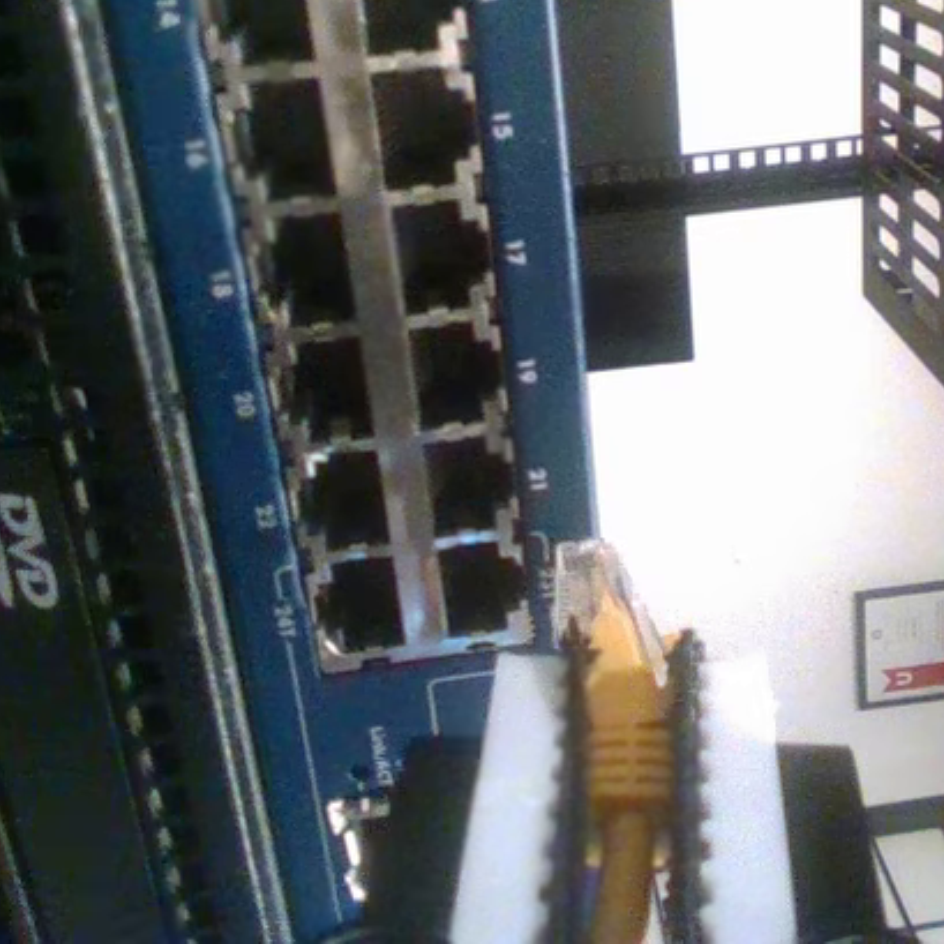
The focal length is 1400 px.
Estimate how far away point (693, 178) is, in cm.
88.3
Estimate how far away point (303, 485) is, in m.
0.16
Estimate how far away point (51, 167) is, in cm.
13.4
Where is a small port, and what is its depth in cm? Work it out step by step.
Location: (425, 118)
Edge pixels: (419, 71), (433, 185)
Size in pixels = √((433 - 419)² + (185 - 71)²) = 115 px
True size ≈ 1.2 cm
Distance from the camera = focal length · true size / size in pixels = 1400 · 1.2 / 115 = 14.6 cm
